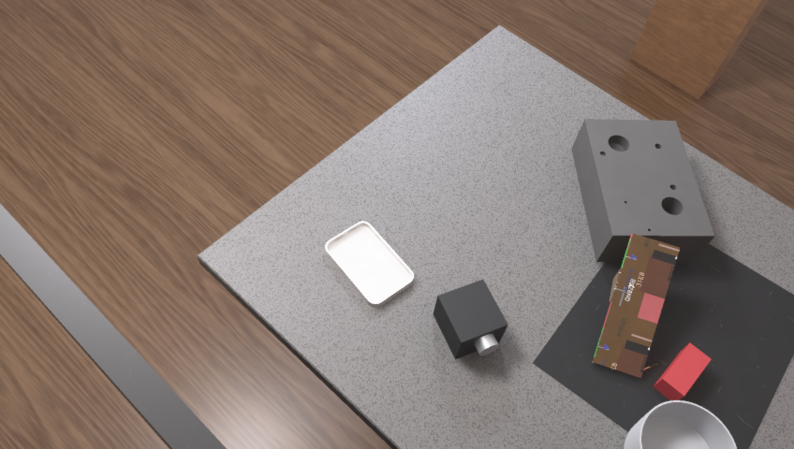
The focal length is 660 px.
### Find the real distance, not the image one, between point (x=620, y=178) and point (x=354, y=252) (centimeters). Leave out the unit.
41.5

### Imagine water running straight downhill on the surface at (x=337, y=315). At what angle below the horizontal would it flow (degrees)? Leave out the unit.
0

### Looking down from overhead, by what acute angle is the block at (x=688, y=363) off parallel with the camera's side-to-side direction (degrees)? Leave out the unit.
46

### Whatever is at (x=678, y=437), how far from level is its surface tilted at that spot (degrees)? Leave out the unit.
0

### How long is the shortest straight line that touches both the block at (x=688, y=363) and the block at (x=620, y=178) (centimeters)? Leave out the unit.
14.5

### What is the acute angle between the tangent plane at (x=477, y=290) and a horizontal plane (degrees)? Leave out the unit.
0

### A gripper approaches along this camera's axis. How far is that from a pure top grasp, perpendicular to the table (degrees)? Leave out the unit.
33

